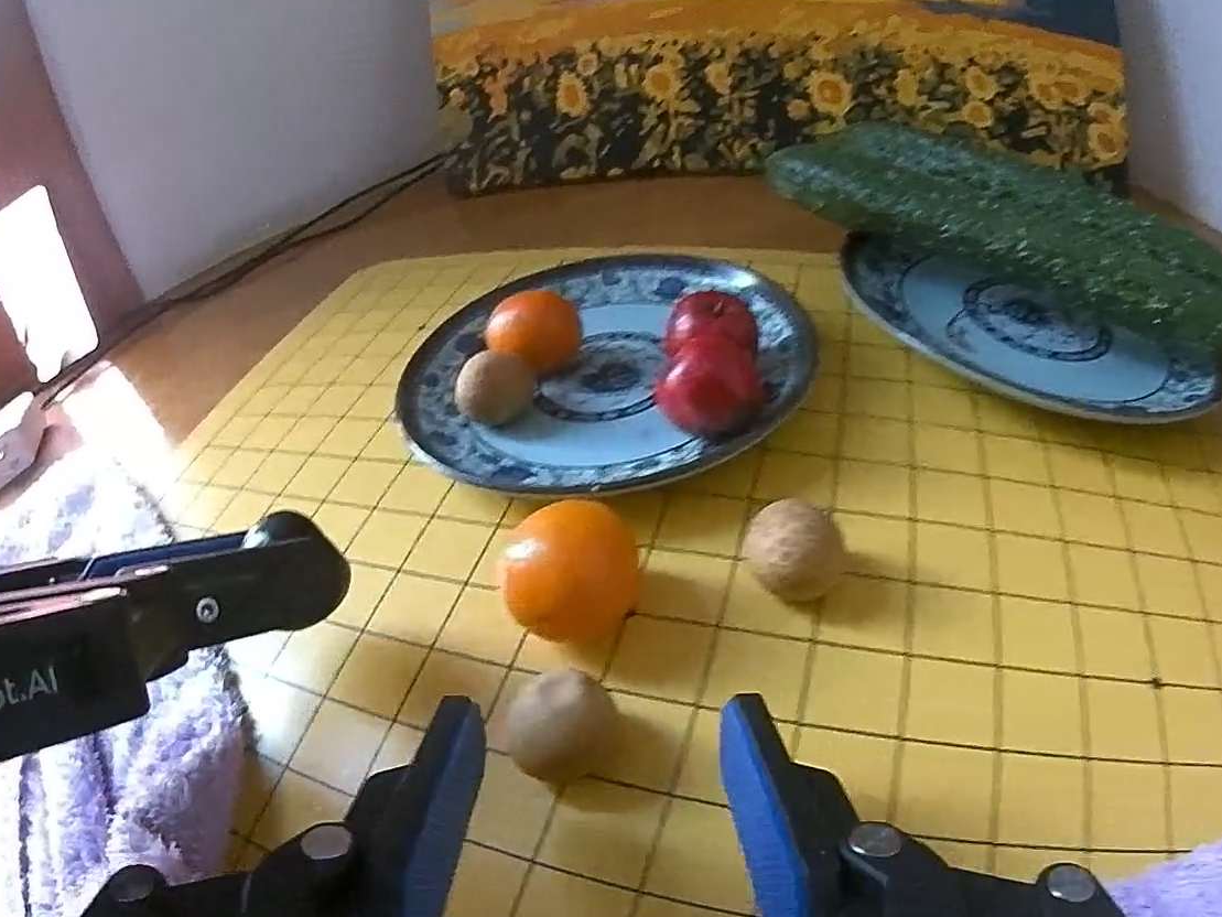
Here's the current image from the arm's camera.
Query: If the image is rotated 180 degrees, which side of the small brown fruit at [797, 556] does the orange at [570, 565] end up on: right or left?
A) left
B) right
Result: B)
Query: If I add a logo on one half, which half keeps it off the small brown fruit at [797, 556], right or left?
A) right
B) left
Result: B)
